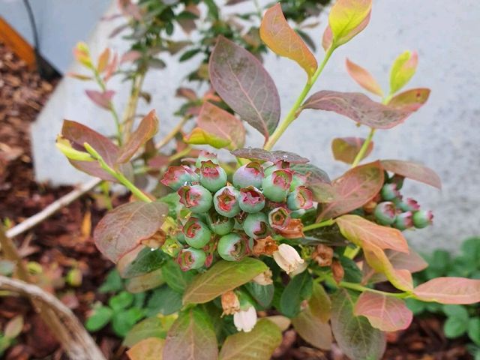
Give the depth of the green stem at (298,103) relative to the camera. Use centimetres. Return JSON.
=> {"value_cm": 24.9}
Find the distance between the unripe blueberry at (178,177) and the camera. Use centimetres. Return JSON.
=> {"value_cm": 22.5}
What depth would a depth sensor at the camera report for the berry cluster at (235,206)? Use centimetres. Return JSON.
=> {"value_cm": 21.4}
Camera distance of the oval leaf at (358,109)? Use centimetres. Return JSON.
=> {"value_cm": 24.4}
